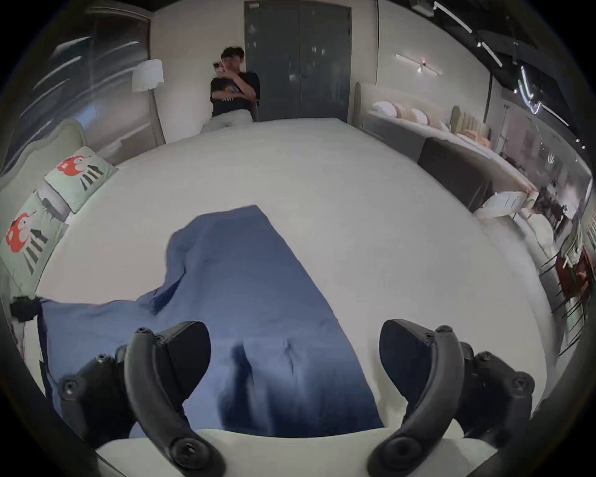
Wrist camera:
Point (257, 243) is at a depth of 21.9 centimeters.
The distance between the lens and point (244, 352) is 12.8 centimeters.
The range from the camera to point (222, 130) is 82.9 centimeters.
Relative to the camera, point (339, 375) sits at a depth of 11.2 centimeters.
